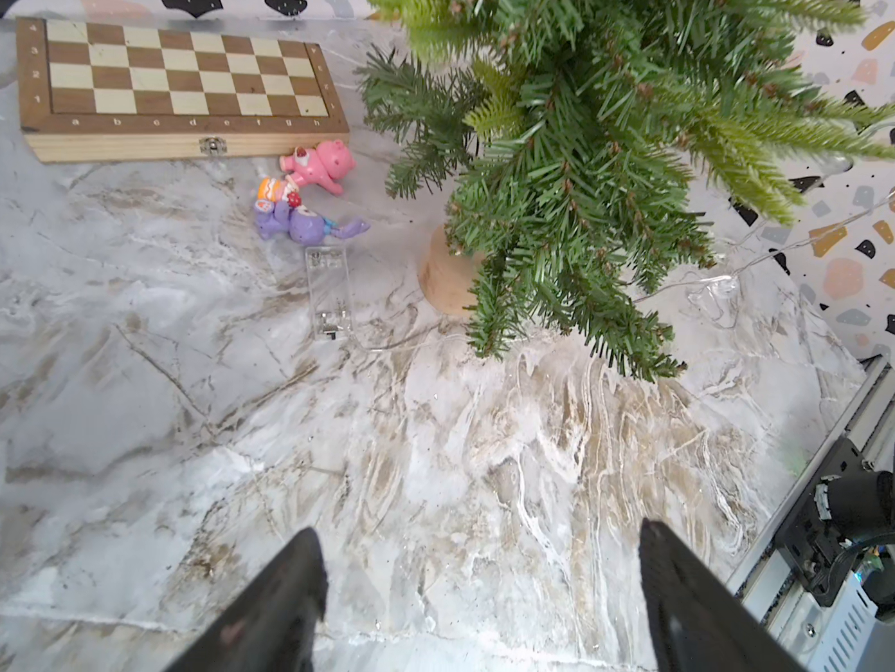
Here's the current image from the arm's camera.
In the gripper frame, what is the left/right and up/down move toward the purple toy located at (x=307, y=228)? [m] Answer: Left 0.152 m, down 0.026 m
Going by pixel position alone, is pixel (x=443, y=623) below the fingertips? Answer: Yes
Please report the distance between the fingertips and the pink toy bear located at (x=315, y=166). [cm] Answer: Approx. 38.8 cm
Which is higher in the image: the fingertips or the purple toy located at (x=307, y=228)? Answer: The purple toy located at (x=307, y=228)
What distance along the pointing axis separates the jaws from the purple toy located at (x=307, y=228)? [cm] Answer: Approx. 29.3 cm
